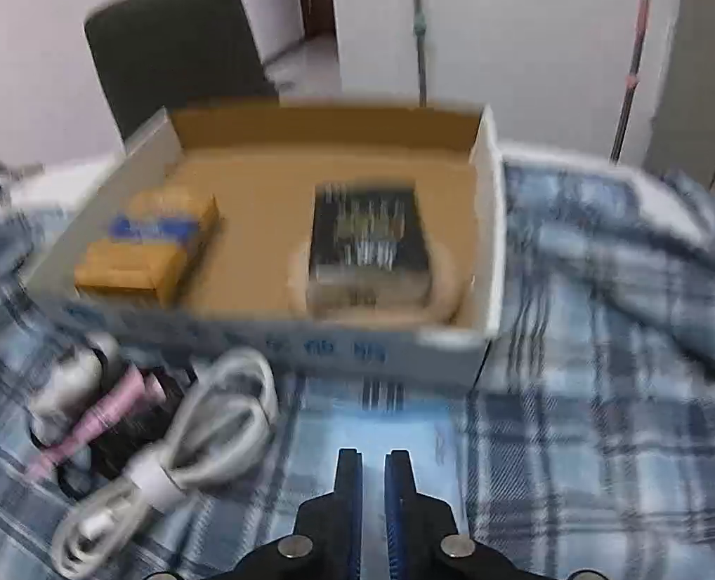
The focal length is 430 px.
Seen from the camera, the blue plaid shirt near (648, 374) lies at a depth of 0.164m.
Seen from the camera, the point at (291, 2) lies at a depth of 3.144m.
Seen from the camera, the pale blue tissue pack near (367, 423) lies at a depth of 0.163m.
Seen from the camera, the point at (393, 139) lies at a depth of 0.284m.
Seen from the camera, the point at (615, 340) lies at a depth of 0.182m.
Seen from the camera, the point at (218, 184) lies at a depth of 0.285m.
